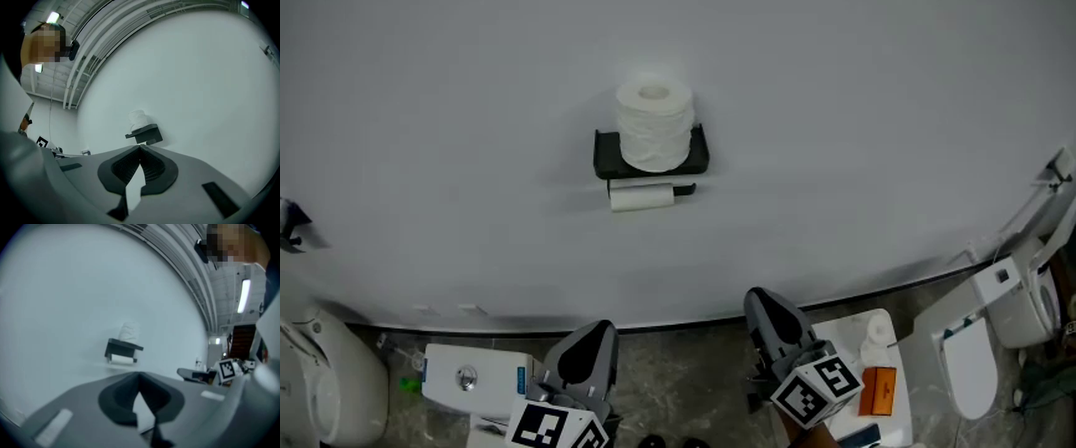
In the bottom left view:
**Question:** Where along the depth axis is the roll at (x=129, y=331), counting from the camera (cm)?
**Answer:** About 32.8 centimeters

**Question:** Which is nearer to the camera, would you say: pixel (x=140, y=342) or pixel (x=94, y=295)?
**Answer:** Pixel (x=94, y=295)

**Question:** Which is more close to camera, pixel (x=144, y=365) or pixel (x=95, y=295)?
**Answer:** Pixel (x=95, y=295)

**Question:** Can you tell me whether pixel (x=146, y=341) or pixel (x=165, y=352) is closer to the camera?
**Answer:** Pixel (x=146, y=341)

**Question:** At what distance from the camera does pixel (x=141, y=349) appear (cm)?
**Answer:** About 37.6 centimeters

